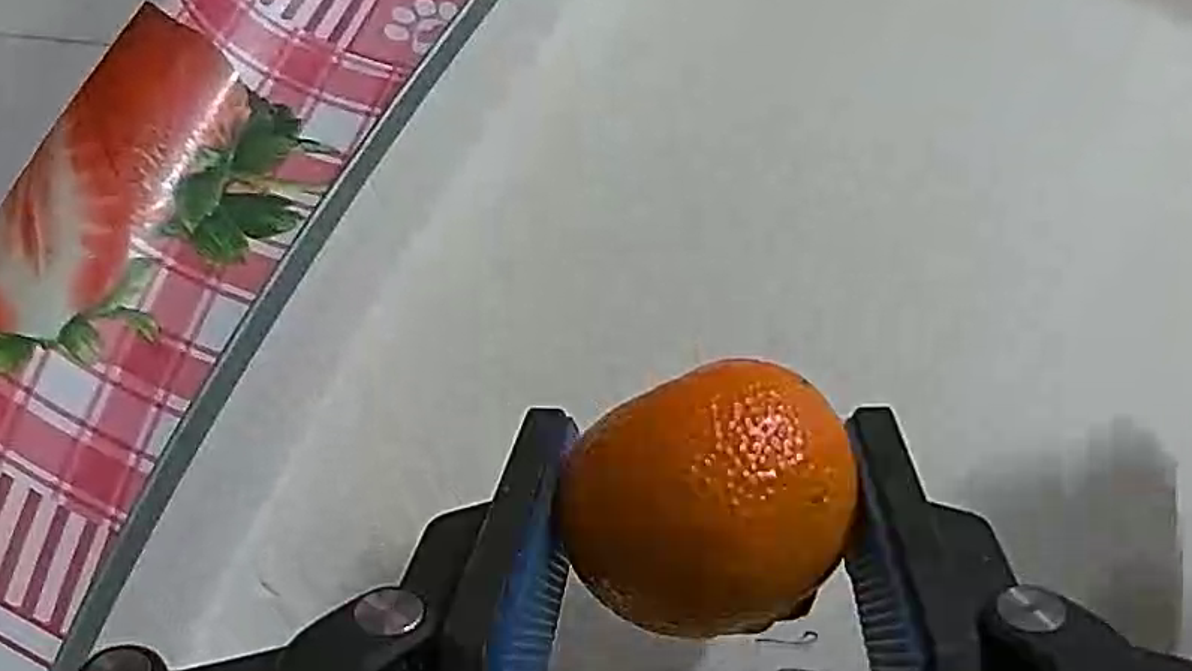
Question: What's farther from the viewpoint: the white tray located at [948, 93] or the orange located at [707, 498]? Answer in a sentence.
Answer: Between the white tray located at [948, 93] and the orange located at [707, 498], the more distant from the lens is the white tray.

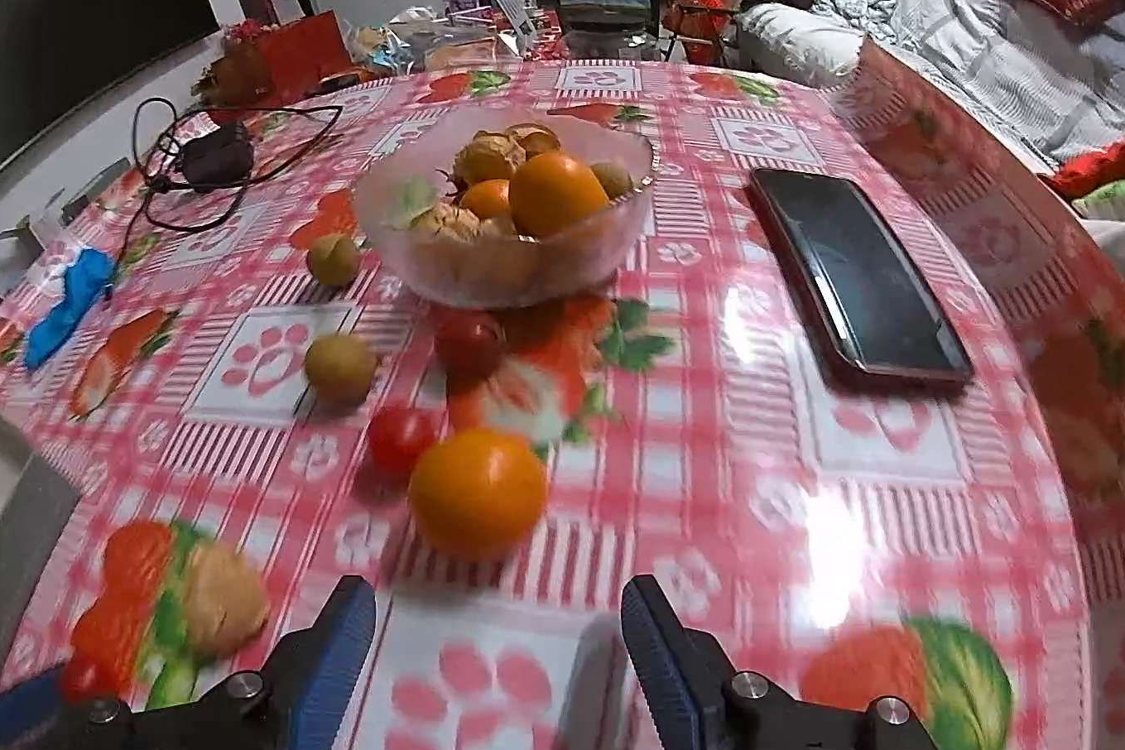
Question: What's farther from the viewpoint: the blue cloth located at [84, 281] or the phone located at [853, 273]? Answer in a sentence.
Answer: Between the blue cloth located at [84, 281] and the phone located at [853, 273], the more distant from the lens is the blue cloth.

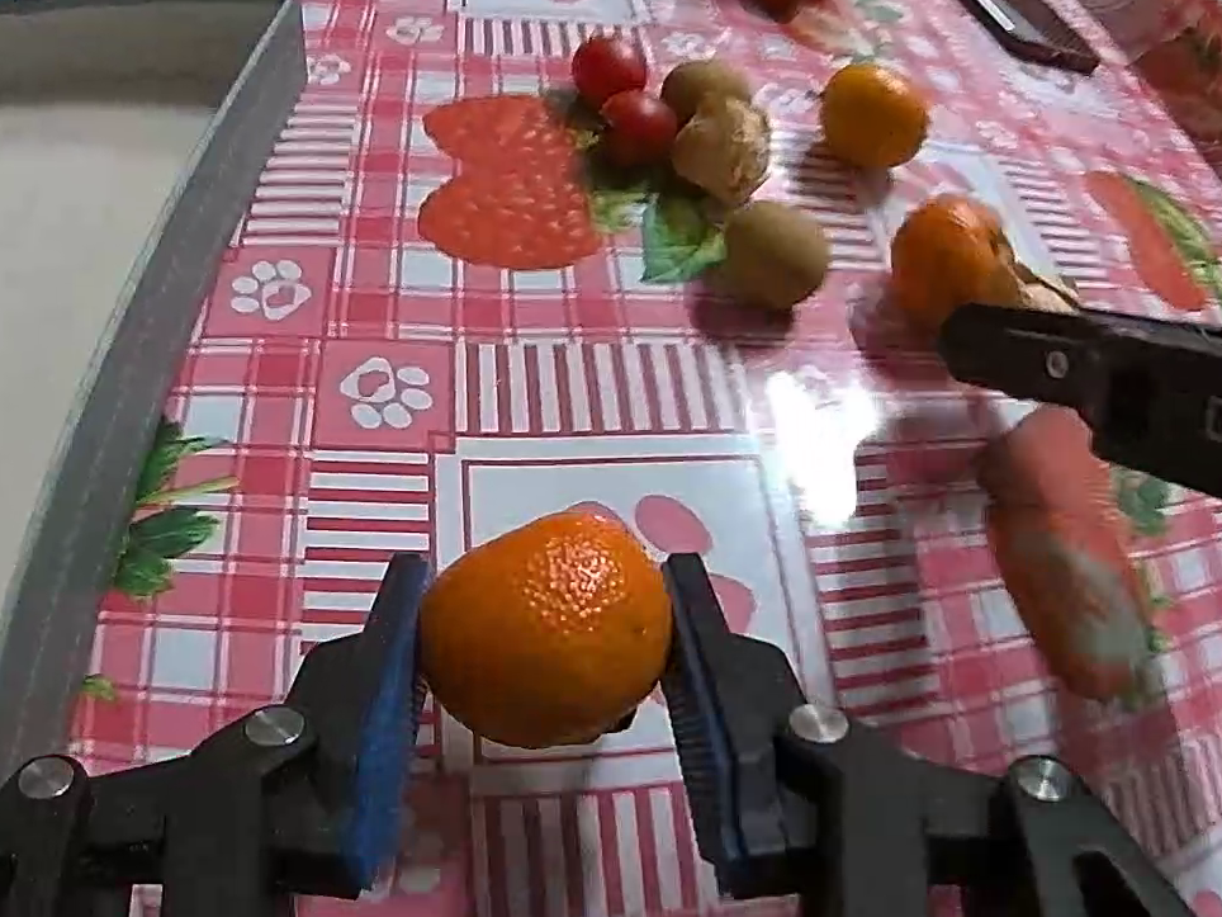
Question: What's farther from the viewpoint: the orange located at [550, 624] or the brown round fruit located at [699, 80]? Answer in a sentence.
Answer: Between the orange located at [550, 624] and the brown round fruit located at [699, 80], the more distant from the lens is the brown round fruit.

